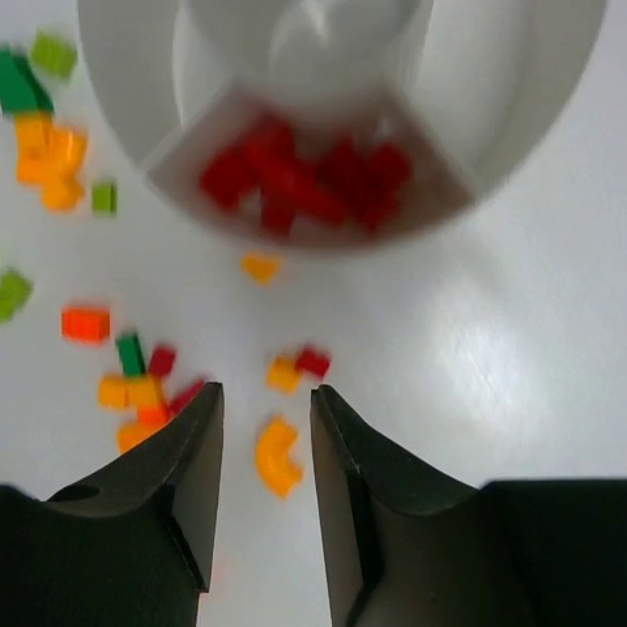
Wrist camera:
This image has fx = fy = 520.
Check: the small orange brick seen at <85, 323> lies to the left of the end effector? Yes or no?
Yes.

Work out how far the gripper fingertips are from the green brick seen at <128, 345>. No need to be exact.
145 mm.

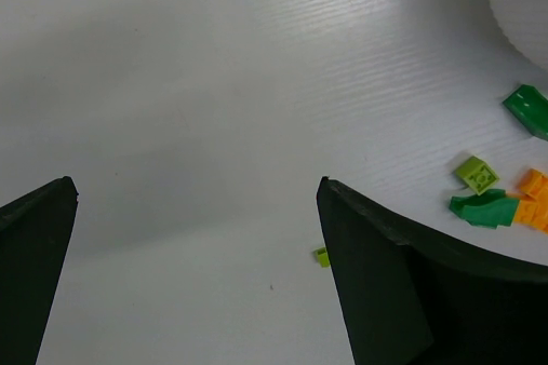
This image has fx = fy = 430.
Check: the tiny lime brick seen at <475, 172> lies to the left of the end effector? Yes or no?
No.

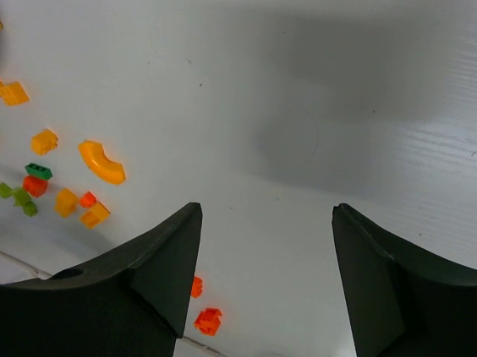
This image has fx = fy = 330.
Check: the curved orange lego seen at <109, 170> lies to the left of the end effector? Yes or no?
Yes.

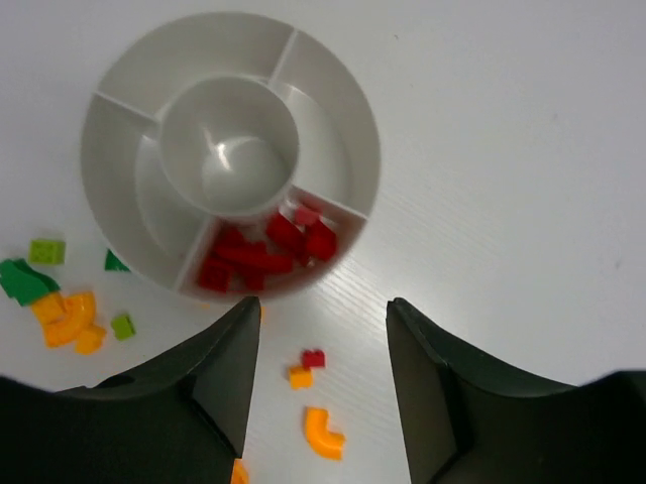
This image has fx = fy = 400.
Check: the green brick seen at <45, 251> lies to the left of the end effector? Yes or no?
Yes.

